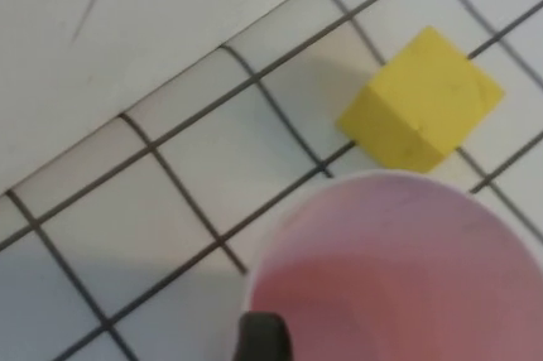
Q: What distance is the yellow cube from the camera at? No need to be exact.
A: 25 centimetres
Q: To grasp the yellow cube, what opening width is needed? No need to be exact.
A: 5 centimetres
